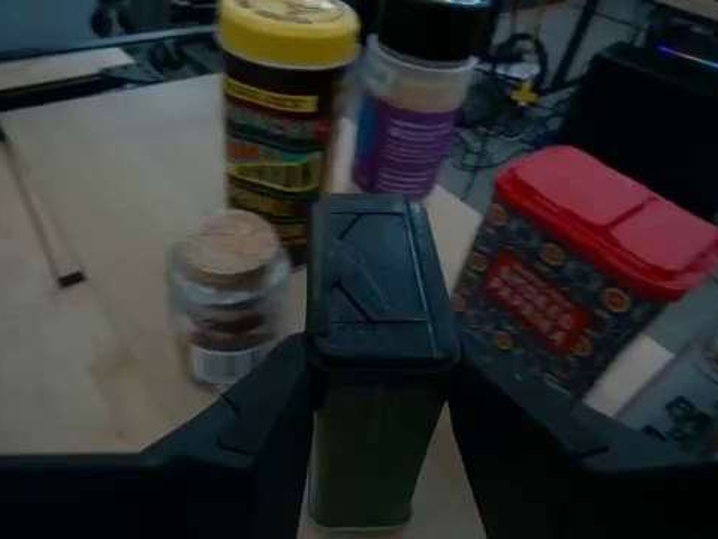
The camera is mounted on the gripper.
So how far away from us is the dark green tin seen at (367, 352) in this picture in cm? Round it.
9

So how far away from us is the surface at (450, 258) in this picture in cm? Round it.
25

So how far away from us is the surface at (112, 412) in this picture in cm? Round it.
31

